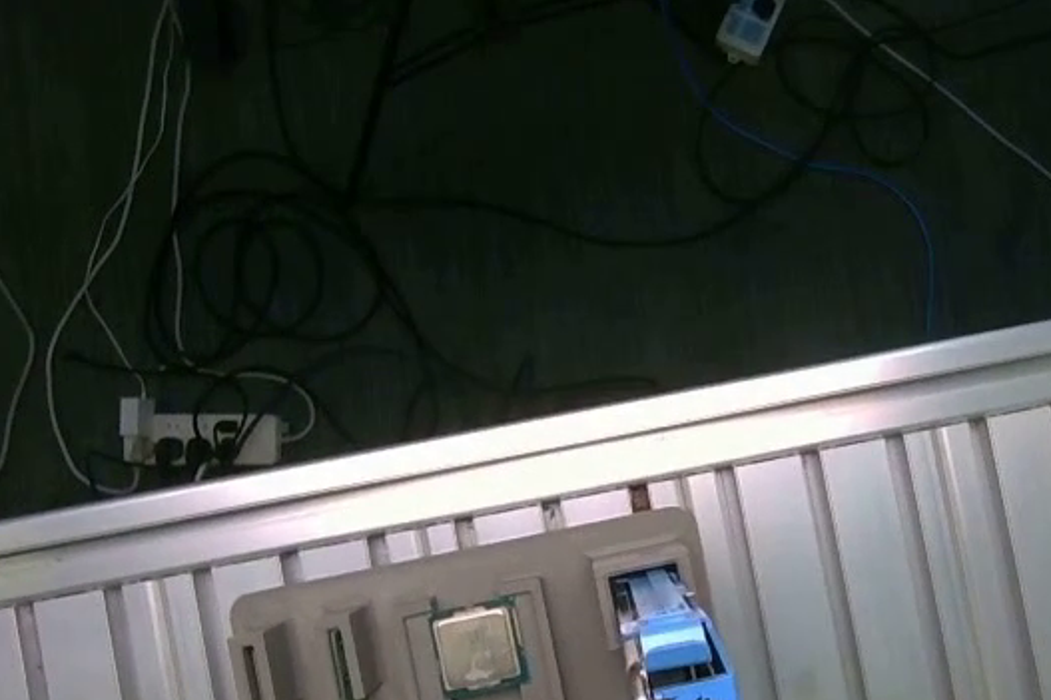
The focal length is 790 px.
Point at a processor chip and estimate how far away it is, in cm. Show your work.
Position in the image: (477, 641)
Endpoints: (470, 609), (485, 690)
Span in the image = √((485 − 470)² + (690 − 609)²) = 82 px
Real span ≈ 3.5 cm
Depth = focal length × real span ÷ span in the image = 790 × 3.5 ÷ 82 = 33.7 cm
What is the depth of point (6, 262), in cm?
118.3
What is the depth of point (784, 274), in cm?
119.8
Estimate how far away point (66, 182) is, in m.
1.18
